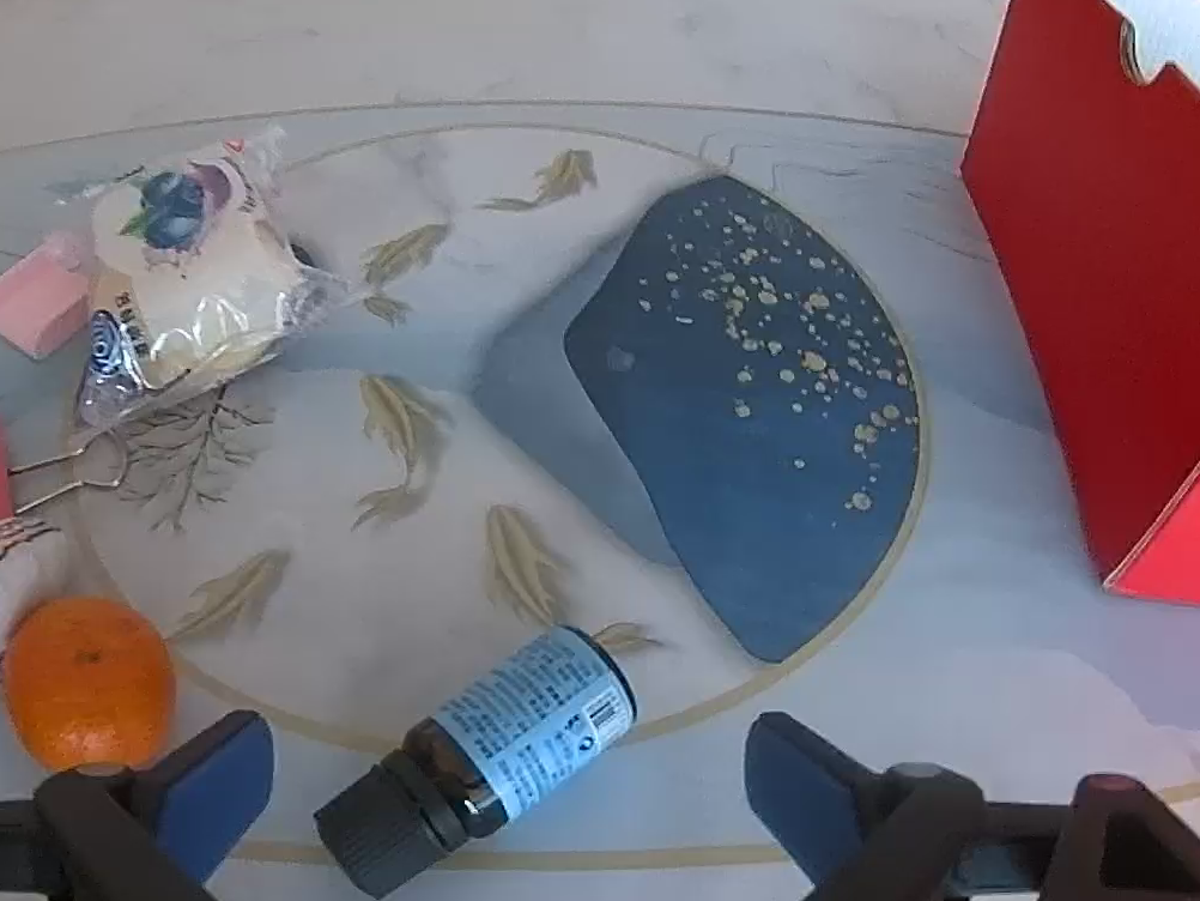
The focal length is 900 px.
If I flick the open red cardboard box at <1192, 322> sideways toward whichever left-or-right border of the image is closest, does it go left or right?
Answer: Right.
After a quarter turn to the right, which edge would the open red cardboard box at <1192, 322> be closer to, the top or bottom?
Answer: Bottom.
